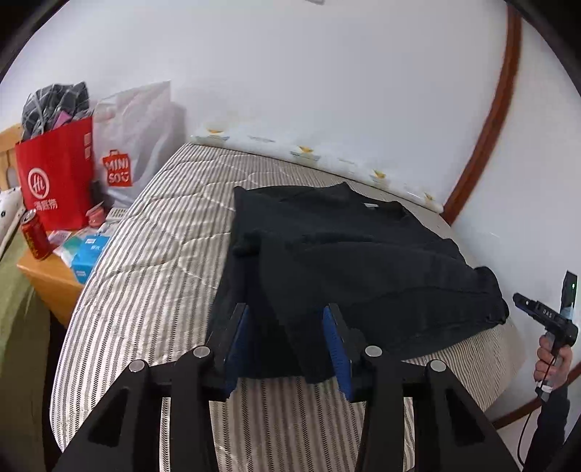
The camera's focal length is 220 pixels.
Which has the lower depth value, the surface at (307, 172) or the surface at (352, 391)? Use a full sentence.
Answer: In this photo, of the surface at (307, 172) and the surface at (352, 391), the one closer to the camera is the surface at (352, 391).
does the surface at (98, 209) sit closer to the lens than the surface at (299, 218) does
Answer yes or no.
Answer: No.
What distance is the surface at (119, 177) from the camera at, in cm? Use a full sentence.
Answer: The surface at (119, 177) has a depth from the camera of 40.3 centimeters.
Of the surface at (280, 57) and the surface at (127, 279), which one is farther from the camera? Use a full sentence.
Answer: Between the surface at (127, 279) and the surface at (280, 57), the one lying at greater depth is the surface at (280, 57).
